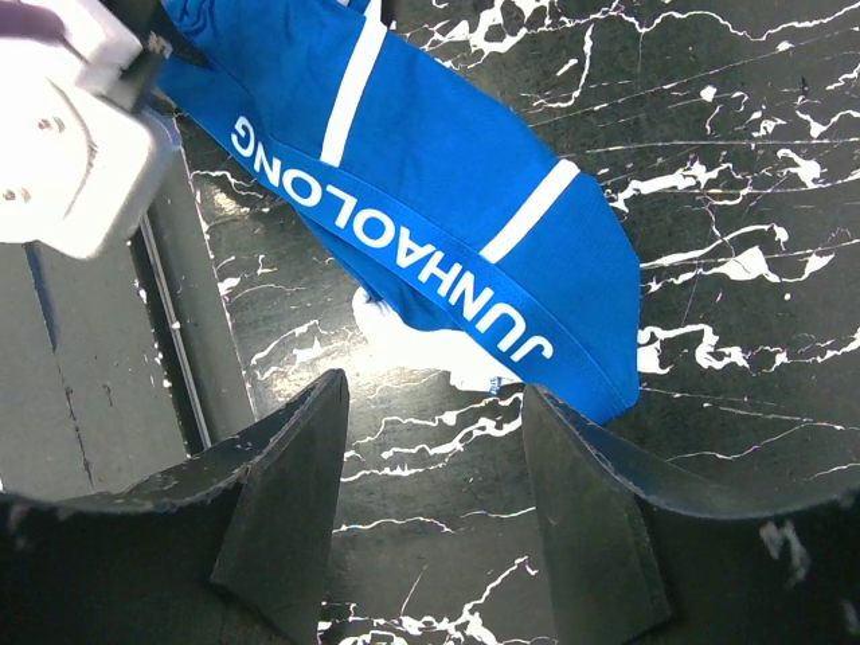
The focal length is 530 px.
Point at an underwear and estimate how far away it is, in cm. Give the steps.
Pixel: (430, 202)
Endpoints: (345, 267), (487, 95)
Apparent size = √((487 - 345)² + (267 - 95)²) = 223 px
Real size ≈ 10.2 cm
Distance from the camera = focal length · real size / apparent size = 530 · 10.2 / 223 = 24.2 cm
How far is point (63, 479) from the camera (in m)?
0.292
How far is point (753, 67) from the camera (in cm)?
23.3
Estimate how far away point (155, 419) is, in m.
0.286
